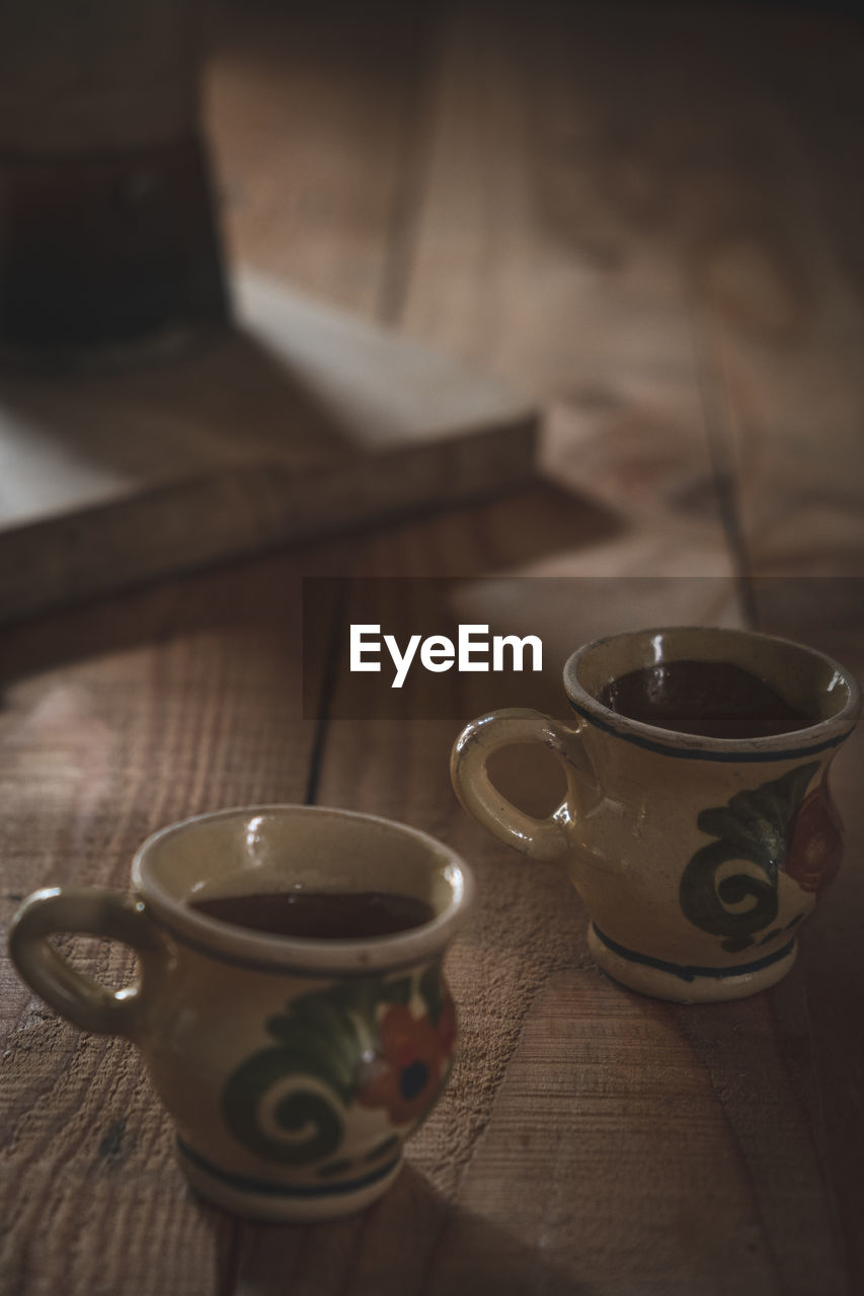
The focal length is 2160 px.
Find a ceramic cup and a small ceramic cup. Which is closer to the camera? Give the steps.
Ceramic cup: pixel (270, 1004), depth ≈ 45.7 cm
Small ceramic cup: pixel (682, 814), depth ≈ 53.0 cm
Comparison: 45.7 < 53.0
Closer: ceramic cup
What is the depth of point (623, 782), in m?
0.54
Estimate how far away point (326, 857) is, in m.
0.50
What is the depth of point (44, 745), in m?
0.70
